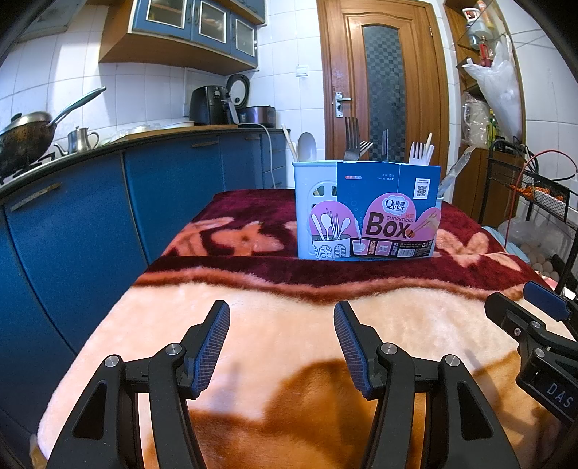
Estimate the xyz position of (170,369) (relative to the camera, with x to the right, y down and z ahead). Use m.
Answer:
(-0.041, 0.046, 0.060)

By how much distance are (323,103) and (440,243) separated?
1.393m

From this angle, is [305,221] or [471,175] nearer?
[305,221]

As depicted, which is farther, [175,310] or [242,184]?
[242,184]

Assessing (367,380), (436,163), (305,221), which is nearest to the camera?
(367,380)

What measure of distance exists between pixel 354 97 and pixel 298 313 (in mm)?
1501

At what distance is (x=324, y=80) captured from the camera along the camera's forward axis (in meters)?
1.256

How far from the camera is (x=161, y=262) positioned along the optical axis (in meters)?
0.256

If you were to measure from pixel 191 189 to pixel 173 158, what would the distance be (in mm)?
145

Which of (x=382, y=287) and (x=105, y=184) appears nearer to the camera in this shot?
(x=382, y=287)

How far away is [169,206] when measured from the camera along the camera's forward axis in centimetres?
68.2

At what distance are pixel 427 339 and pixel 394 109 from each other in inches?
59.33

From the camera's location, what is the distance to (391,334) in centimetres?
15.0

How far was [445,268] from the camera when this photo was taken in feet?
0.734

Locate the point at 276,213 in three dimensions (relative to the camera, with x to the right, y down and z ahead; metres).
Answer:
(-0.021, -0.036, 0.395)

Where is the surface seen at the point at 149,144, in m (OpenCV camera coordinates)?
(-0.421, -0.283, 0.554)

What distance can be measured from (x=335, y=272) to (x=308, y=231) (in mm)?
56

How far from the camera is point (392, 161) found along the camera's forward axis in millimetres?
1350

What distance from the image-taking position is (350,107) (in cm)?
127.9

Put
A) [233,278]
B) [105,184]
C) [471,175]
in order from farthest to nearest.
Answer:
[471,175], [105,184], [233,278]

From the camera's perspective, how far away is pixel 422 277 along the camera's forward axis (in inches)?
8.38

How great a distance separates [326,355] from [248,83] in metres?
1.782

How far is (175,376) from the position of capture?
0.057 m
